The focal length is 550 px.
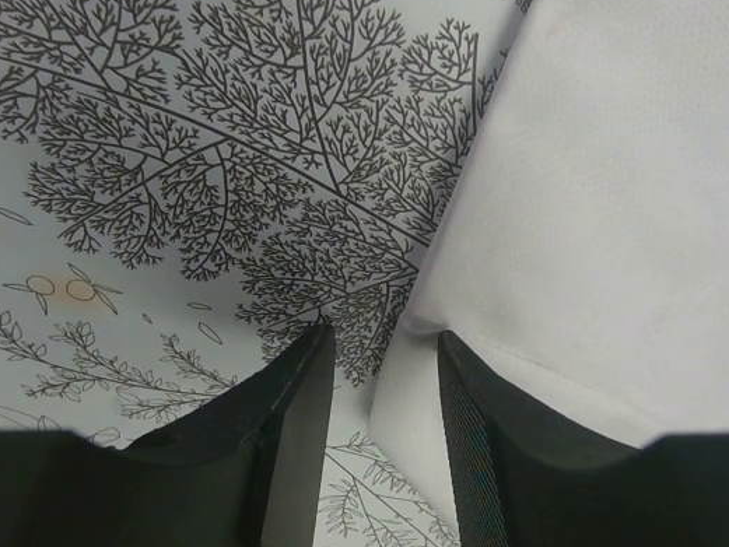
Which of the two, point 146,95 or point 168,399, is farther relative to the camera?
point 168,399

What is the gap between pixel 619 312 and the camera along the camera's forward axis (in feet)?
0.506

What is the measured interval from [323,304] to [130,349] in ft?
0.177

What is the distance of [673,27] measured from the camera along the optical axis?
10.7cm

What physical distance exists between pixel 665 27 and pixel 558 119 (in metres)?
0.026

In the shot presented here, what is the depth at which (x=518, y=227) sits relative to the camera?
5.27 inches

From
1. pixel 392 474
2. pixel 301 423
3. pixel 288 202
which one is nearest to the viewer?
pixel 301 423

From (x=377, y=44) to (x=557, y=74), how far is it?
0.038 m

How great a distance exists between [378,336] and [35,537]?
12.5cm

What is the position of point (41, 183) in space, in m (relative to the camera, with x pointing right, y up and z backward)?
(-0.069, 0.019, -0.119)

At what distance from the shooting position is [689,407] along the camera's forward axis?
185 mm

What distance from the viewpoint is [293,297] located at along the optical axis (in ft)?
0.469

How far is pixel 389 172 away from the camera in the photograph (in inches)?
4.84

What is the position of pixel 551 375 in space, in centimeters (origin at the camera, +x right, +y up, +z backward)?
(5.8, -3.2, -16.8)

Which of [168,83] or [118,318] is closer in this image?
[168,83]

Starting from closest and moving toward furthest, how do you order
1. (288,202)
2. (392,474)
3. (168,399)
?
(288,202) < (168,399) < (392,474)

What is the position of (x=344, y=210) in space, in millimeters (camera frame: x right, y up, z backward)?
(-4, 15, -128)

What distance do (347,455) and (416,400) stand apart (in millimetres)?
40

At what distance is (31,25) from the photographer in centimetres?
10.1

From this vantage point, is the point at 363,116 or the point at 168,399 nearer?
the point at 363,116

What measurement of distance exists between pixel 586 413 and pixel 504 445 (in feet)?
0.414

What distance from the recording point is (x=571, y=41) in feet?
0.351

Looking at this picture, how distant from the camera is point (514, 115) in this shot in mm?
116
